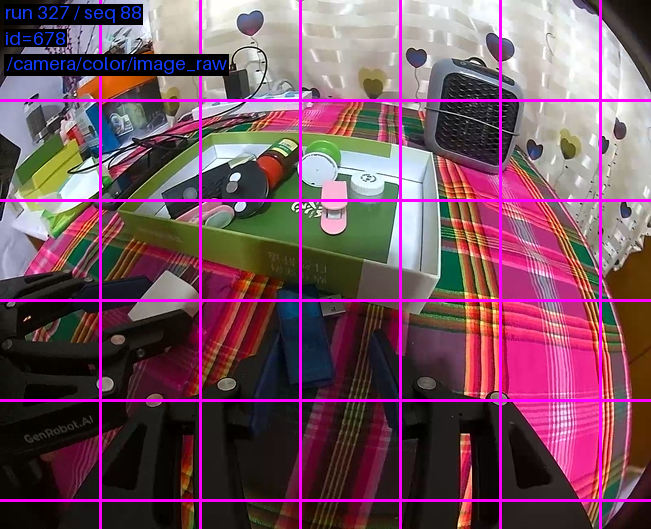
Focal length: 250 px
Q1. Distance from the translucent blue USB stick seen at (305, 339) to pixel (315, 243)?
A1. 0.073 m

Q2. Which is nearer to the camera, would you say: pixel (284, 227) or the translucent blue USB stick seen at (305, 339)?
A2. the translucent blue USB stick seen at (305, 339)

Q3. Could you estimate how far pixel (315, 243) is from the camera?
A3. 0.167 m

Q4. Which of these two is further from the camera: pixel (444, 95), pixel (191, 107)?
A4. pixel (191, 107)

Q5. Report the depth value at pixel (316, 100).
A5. 0.435 m

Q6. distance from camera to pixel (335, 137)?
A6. 0.206 m

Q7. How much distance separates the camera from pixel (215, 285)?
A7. 0.149 m

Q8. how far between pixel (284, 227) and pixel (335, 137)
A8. 0.104 m

